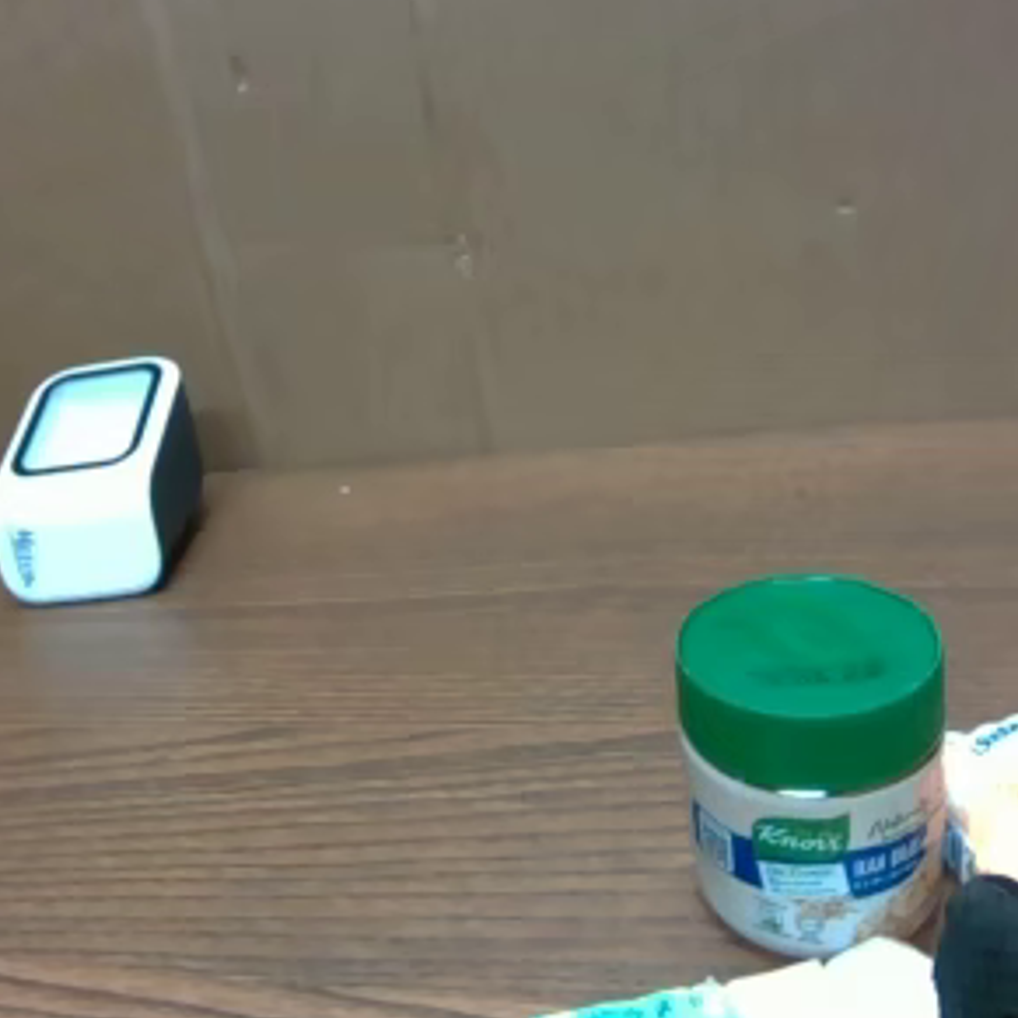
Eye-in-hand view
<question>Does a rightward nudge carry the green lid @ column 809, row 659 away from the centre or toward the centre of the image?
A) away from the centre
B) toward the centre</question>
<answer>A</answer>
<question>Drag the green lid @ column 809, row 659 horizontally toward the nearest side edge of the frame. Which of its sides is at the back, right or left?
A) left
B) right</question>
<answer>A</answer>
